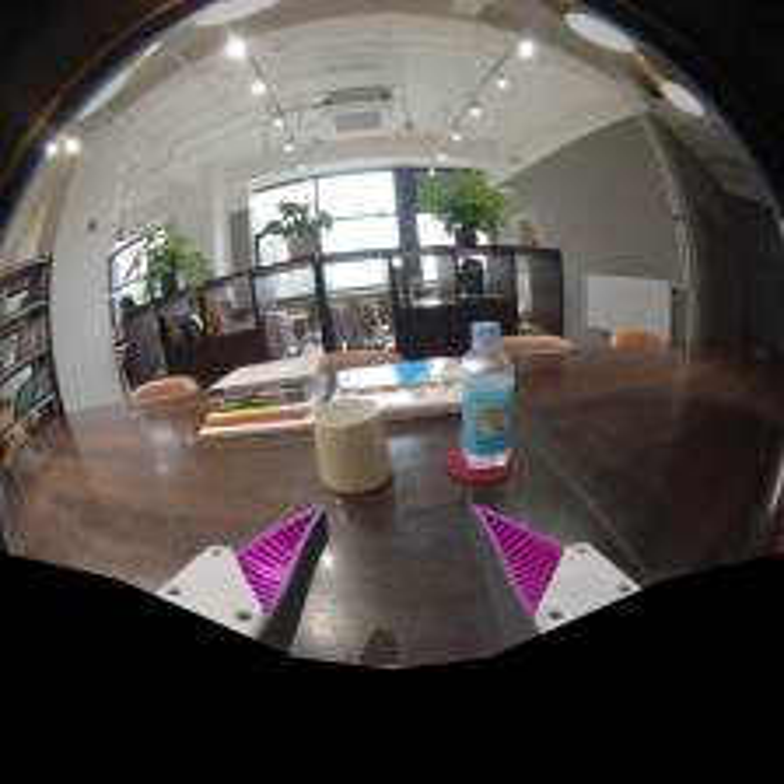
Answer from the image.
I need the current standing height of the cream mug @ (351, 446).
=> 0.088 m
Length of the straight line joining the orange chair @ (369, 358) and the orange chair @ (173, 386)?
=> 0.737 m
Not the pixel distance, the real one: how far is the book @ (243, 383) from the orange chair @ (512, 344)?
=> 0.818 m
